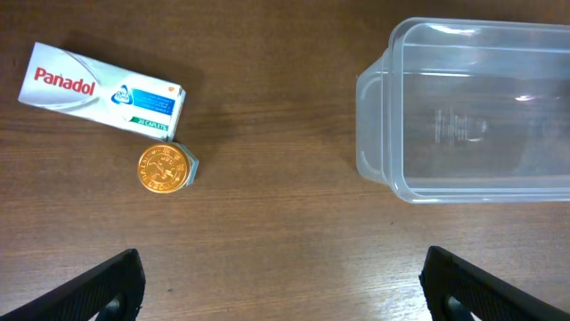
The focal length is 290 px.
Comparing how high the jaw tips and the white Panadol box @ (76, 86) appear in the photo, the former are lower.
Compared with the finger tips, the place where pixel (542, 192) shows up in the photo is higher.
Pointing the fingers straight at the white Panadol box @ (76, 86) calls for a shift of 17 cm to the left and 2 cm up.
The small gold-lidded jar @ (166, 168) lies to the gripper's left.
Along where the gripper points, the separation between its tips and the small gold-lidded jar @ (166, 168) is 13 cm.
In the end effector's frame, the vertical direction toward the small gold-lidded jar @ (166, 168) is down.
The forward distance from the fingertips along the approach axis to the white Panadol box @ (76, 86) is 17 cm.
